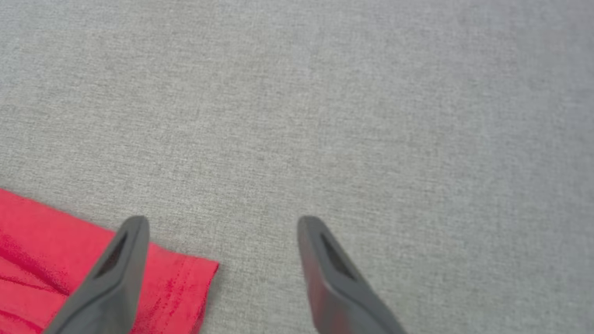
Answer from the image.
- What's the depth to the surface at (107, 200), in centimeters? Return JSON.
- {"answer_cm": 21.1}
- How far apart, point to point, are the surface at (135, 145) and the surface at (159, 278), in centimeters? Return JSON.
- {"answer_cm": 8.8}
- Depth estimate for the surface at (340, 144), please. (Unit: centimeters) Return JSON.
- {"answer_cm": 24.1}
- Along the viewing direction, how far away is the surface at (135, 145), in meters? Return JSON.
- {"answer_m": 0.229}
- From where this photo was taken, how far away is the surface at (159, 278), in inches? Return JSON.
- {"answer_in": 7.5}
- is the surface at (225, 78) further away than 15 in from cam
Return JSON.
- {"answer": false}
